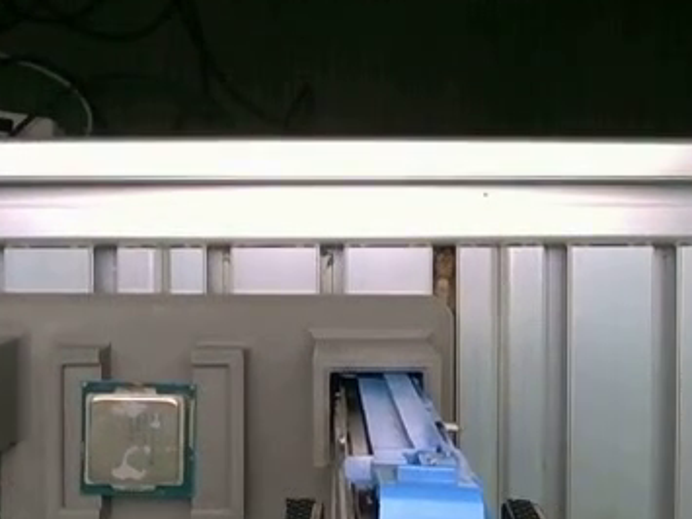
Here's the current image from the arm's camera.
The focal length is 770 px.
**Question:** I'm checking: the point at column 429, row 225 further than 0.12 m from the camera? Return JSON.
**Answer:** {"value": true}

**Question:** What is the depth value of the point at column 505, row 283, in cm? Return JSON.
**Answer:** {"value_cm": 27}

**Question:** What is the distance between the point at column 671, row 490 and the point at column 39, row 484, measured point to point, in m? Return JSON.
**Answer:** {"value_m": 0.22}

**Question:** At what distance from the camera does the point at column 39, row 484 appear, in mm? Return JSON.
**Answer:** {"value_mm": 269}

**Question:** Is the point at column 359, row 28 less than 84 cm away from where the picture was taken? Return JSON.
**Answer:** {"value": false}

